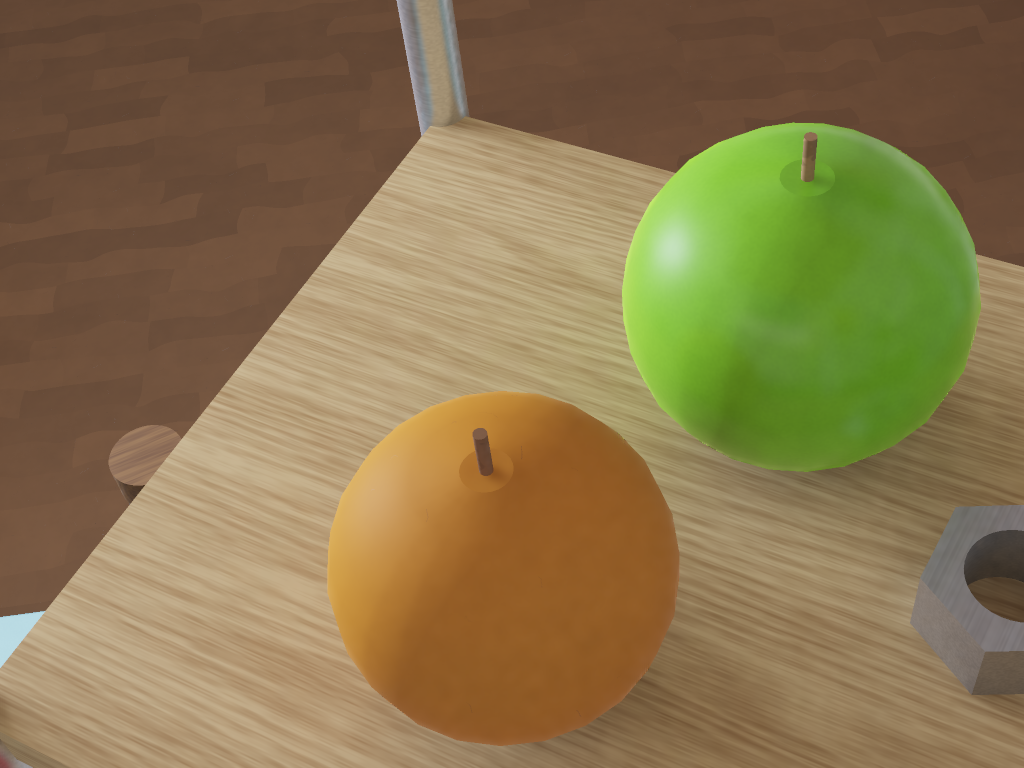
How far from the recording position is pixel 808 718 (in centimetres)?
27.9

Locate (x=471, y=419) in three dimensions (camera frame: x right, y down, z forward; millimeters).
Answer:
(-7, 6, 258)

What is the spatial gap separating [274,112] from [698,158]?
2.447 meters

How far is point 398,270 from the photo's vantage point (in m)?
0.366

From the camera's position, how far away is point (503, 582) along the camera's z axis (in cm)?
24.0

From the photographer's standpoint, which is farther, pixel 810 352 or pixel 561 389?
pixel 561 389

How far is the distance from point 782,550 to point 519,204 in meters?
0.122

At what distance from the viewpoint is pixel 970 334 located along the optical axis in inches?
11.22

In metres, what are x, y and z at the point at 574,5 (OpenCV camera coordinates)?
(0.119, -0.721, 2.778)

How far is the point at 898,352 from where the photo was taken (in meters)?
0.272

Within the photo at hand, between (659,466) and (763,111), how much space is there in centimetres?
230.4

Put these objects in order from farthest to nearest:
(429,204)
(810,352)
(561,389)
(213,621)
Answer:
(429,204), (561,389), (213,621), (810,352)

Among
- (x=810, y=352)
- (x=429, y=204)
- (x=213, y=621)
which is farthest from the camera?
(x=429, y=204)

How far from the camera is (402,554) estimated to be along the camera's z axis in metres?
0.245

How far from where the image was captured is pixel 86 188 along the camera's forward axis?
2.571 m

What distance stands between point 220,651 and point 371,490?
68 millimetres

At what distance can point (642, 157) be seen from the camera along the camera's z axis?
2.488 meters

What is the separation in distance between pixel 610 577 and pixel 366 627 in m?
0.043

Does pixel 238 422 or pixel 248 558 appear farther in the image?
pixel 238 422

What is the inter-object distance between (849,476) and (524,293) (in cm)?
9.2

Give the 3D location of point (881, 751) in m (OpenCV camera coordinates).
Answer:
(0.069, 0.069, 0.273)

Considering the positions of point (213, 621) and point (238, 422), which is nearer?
point (213, 621)

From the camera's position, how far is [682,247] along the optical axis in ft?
0.922
